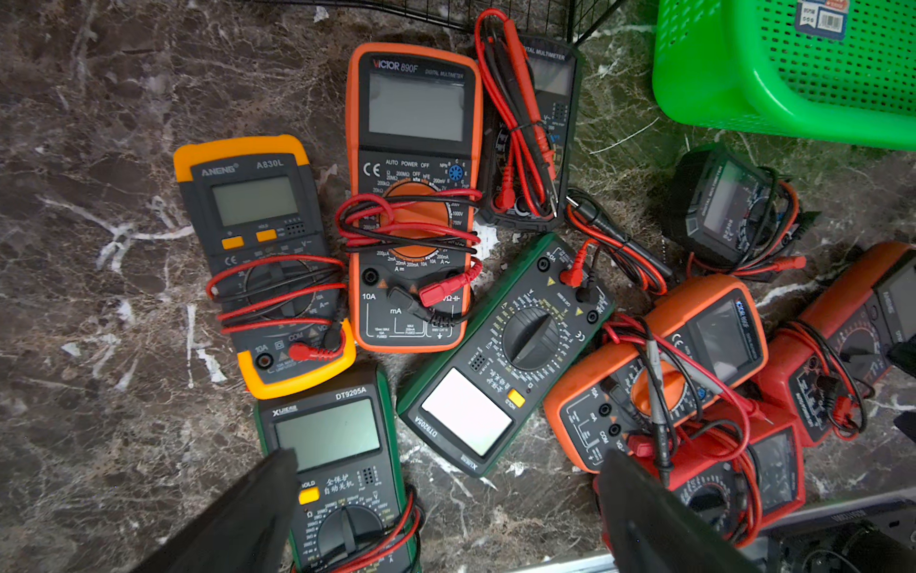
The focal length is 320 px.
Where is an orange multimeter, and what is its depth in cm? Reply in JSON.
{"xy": [415, 92], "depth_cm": 18.8}
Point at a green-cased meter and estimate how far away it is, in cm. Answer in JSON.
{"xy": [332, 422], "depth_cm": 21.4}
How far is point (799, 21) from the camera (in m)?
0.264
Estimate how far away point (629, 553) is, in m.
0.082
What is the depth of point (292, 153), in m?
0.191
